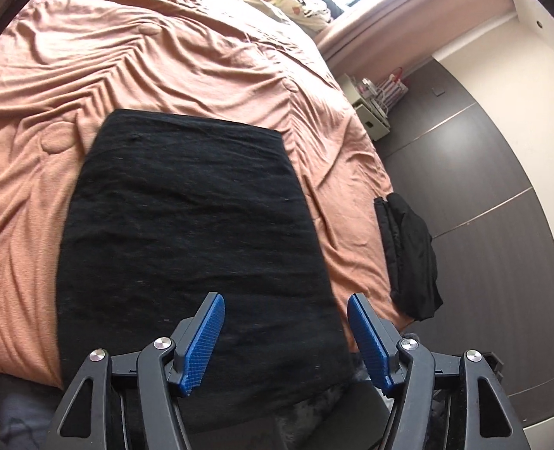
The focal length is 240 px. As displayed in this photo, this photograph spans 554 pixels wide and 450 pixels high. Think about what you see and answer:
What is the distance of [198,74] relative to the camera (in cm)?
36.9

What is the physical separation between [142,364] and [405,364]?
8.5cm

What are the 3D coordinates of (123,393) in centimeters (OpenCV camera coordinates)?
(-5.0, 5.4, 5.1)

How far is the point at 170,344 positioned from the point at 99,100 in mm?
324

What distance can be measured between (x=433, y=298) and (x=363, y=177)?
36.5 cm

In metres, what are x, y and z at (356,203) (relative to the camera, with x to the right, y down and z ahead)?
(0.179, -0.049, 0.518)

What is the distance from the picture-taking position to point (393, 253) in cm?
49.3

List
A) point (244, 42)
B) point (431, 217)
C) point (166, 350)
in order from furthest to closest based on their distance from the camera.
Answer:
point (431, 217) > point (244, 42) > point (166, 350)

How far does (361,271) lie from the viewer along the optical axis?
403 millimetres

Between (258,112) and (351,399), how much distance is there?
1.014 meters

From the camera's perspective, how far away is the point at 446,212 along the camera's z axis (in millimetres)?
1195

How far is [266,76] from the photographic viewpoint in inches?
19.24

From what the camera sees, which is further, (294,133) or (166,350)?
(294,133)

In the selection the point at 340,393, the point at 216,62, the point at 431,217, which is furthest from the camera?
the point at 431,217

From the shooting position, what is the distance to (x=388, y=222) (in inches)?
21.00

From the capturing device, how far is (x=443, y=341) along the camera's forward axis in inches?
41.86

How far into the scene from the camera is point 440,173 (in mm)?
1235

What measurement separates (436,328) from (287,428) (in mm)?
1082

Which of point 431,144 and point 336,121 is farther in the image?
point 431,144

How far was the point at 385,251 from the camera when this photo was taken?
0.502m

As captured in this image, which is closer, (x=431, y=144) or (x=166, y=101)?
(x=166, y=101)

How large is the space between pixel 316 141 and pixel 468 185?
1.196 meters

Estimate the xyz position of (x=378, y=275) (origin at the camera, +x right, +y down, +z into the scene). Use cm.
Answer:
(20.8, 10.2, 44.8)
